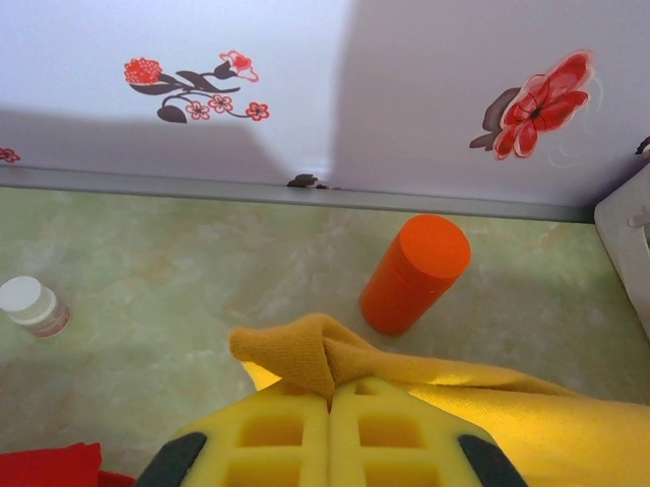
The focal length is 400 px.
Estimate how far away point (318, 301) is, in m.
0.349
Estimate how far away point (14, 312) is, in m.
0.256
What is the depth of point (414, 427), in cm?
6.9
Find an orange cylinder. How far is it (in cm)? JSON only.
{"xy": [428, 256], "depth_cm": 26.0}
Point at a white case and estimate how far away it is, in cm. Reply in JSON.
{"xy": [624, 212], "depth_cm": 42.0}
